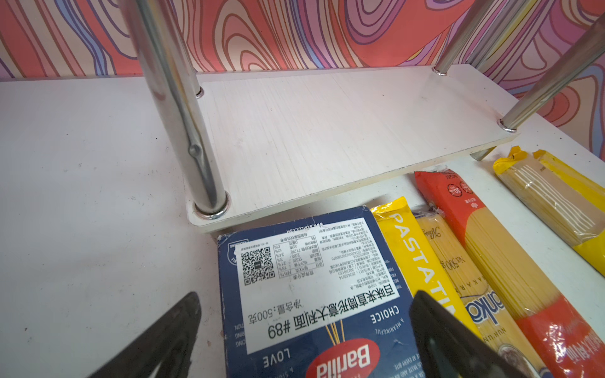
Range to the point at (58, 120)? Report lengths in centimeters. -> approximately 29.9 centimeters
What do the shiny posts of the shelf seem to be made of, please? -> Polished metal
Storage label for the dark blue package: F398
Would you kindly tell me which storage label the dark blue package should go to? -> The dark blue package should go to F398.
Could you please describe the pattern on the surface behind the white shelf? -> Colourful swirling, wavy lines
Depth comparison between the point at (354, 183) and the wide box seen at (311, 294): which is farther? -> the point at (354, 183)
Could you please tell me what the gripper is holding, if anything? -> The gripper doesn't appear to be holding anything.
